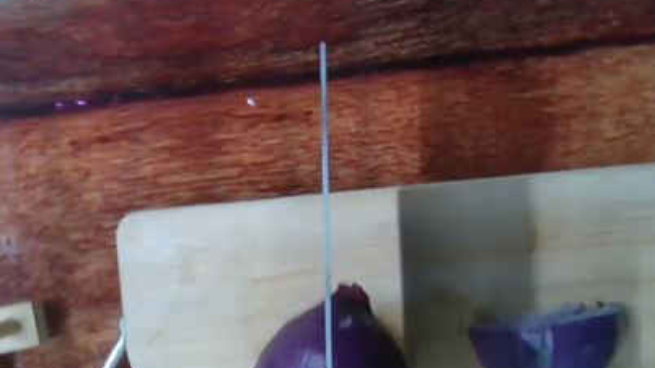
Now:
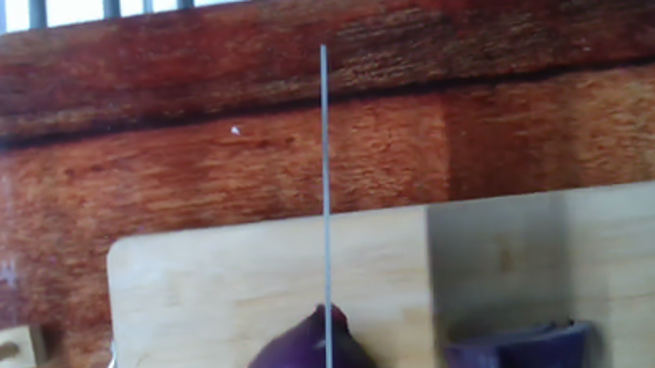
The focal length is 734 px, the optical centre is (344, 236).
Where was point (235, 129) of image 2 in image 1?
[250, 101]
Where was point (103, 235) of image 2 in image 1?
[110, 209]
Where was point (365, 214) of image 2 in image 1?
[386, 191]
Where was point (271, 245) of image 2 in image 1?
[289, 221]
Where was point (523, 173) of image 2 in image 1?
[549, 150]
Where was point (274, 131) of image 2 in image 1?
[291, 103]
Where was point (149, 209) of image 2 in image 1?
[159, 183]
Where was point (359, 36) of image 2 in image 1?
[380, 6]
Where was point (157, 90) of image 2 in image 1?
[168, 57]
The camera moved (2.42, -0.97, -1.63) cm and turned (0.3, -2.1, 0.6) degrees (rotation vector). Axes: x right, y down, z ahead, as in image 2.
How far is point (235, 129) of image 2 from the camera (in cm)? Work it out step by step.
Match in image 1: (250, 101)
Lens distortion: small
Corrected for the turn = (250, 101) rotated by (-0.3, 2.1, -0.6) degrees = (276, 106)
Parallax in x = 276 - 235 = 41 px
Pixels from centre = 276 - 344 = -68 px
Depth = (focal length * move right - pixels from centre * move ahead) / parallax = (734 * 2.42 - (-68) * (-1.63)) / 41 = (1776.28 - 110.84) / 41 = 1665.44 / 41 = 40.6 cm
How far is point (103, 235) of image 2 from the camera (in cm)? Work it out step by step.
Match in image 1: (110, 209)
Lens distortion: small
Corrected for the turn = (110, 209) rotated by (-0.3, 2.1, -0.6) degrees = (139, 215)
Parallax in x = 139 - 103 = 36 px
Pixels from centre = 139 - 344 = -205 px
Depth = (focal length * move right - pixels from centre * move ahead) / parallax = (734 * 2.42 - (-205) * (-1.63)) / 36 = (1776.28 - 334.15) / 36 = 1442.13 / 36 = 40.1 cm
